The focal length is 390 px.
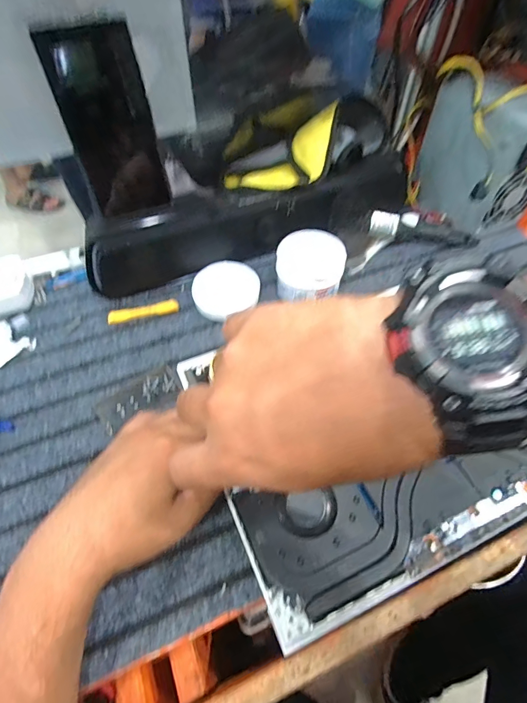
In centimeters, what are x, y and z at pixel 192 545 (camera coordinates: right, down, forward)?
(-5.7, 15.6, 31.0)

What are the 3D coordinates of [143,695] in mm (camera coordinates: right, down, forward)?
(-86, 245, 276)

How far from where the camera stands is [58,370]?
41.0 centimetres

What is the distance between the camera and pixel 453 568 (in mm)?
298

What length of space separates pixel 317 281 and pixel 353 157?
0.177 m

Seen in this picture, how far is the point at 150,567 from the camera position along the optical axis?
30.3 cm

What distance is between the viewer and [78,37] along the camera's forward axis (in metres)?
0.343

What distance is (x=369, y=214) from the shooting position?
496mm

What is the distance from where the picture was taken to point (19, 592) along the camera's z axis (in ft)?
0.696

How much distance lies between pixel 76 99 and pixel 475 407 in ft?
1.406

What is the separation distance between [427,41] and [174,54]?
0.322 metres

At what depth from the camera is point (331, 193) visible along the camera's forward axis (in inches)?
18.70

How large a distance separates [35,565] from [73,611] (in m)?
0.033

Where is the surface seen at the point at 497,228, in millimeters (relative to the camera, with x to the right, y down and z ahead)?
(319, -168, 529)

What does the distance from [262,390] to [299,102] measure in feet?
1.717

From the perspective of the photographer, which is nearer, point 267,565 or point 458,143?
point 267,565

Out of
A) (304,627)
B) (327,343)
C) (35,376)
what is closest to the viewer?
(327,343)

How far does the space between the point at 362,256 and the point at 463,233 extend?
0.479 ft

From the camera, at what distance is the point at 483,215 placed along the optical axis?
50.7 centimetres

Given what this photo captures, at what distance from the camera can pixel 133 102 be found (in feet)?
1.248

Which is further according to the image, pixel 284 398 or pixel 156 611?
pixel 156 611

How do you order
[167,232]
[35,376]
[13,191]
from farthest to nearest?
[13,191] → [167,232] → [35,376]
